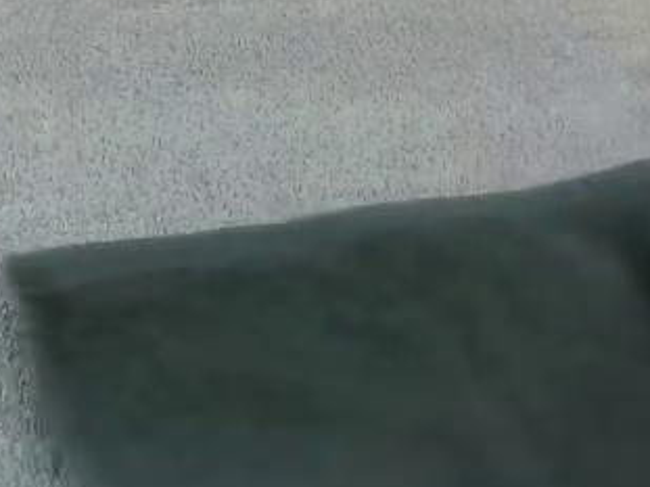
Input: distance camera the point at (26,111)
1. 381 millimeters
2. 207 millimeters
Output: 1.
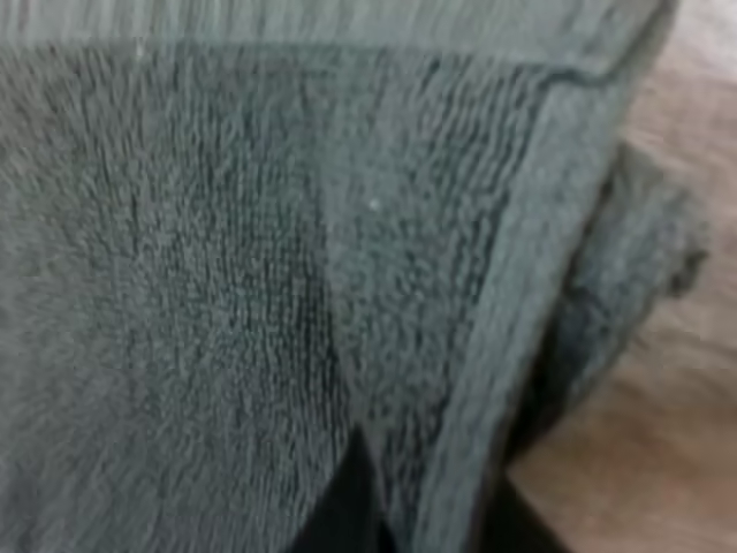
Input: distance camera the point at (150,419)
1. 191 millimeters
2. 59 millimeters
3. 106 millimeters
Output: 1.
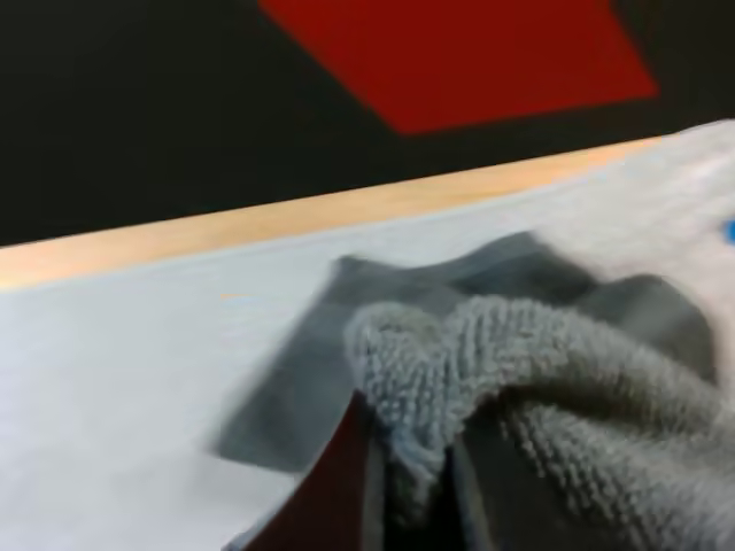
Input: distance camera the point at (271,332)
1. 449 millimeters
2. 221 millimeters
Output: 1.
